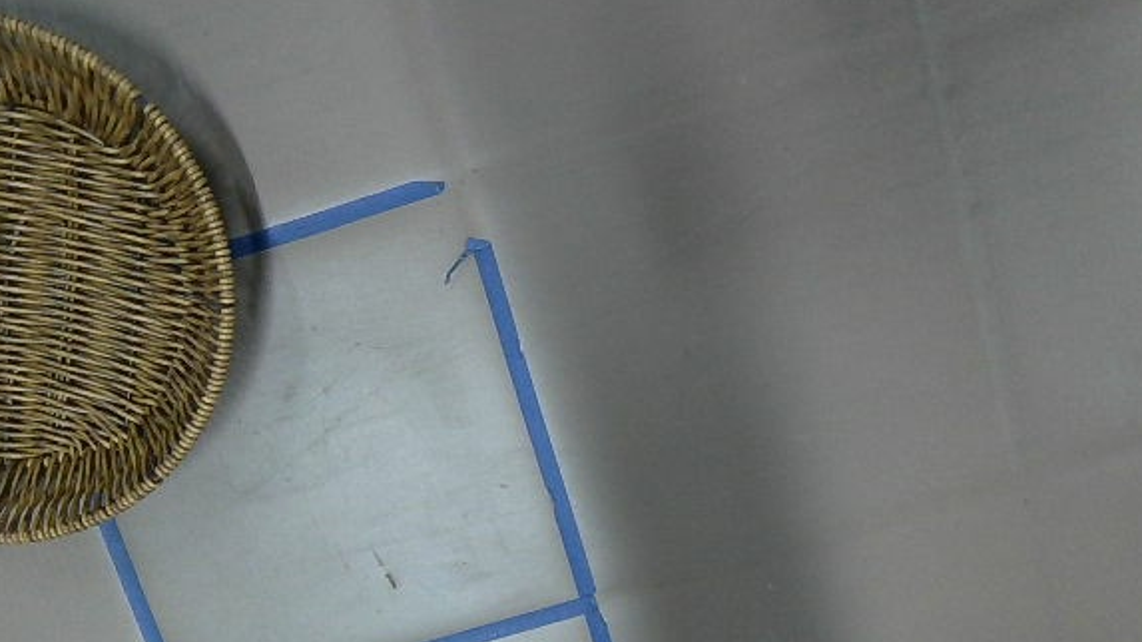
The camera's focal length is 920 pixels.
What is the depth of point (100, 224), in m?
0.455
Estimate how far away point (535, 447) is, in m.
0.484
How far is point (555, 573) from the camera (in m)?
0.497
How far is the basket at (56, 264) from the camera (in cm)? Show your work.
Physical span ≈ 23.2 cm
Opposite edges: (66, 40), (66, 533)
Apparent span = 533 − 40 = 493 px
Distance from the camera = focal length × physical span / apparent span = 920 × 23.2 / 493 = 43.3 cm
